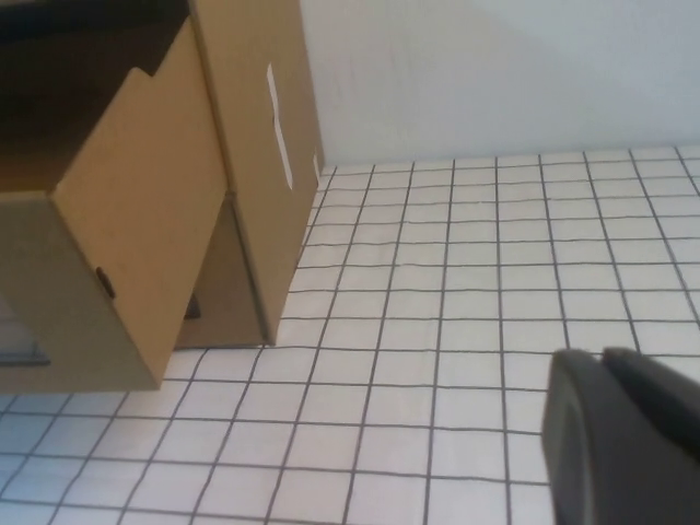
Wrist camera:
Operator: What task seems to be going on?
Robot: It isn't clear, but the gripper seems to be over a gridded surface near a brown box-like structure, holding nothing that can be seen.
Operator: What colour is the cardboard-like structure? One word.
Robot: Brown
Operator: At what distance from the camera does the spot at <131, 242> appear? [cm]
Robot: 30.4 cm from the camera.
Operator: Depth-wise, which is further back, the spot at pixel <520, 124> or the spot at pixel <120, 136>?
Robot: It would be the spot at pixel <520, 124>.
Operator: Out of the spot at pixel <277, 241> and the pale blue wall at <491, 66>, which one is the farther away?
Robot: The pale blue wall at <491, 66> lies farther out.
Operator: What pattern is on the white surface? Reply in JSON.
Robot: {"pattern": "grid of dark lines"}
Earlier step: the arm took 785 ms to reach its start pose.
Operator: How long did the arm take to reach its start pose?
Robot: The arm took 785 ms to reach its start pose.
